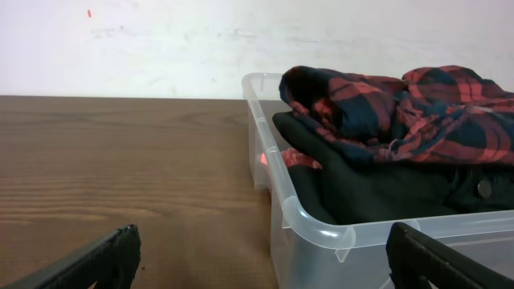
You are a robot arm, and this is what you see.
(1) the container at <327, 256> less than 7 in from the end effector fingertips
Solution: yep
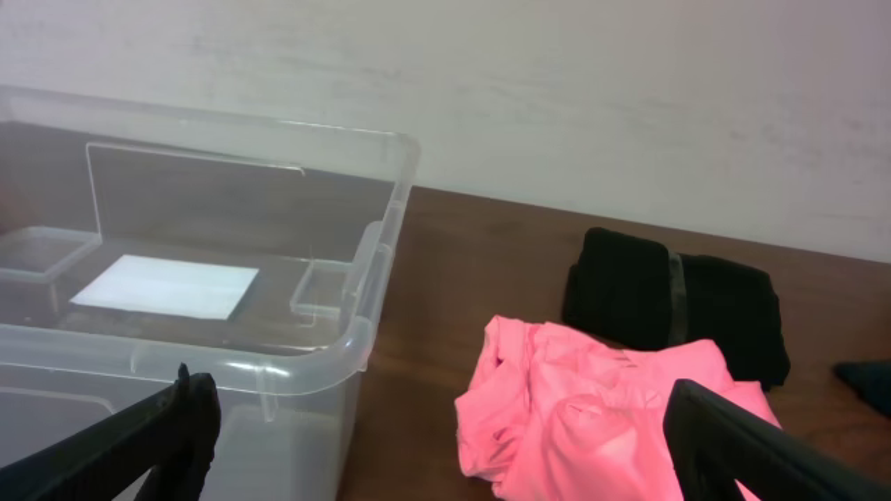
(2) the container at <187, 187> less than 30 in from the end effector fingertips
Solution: yep
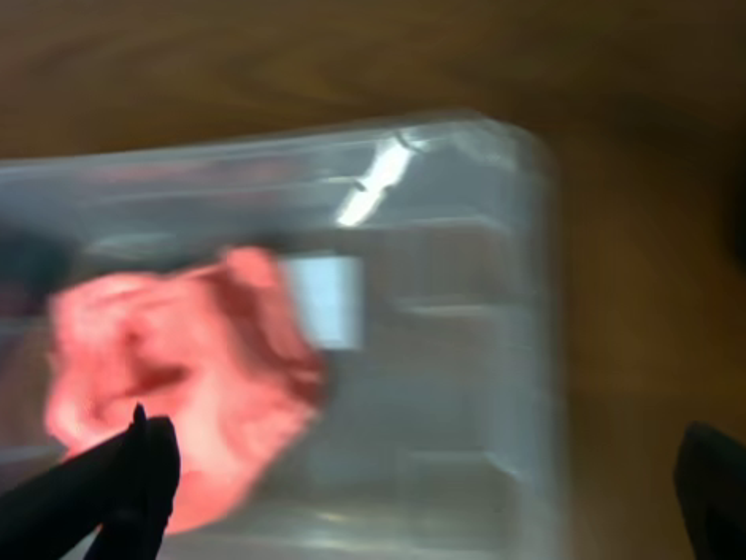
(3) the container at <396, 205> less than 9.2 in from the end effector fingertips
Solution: nope
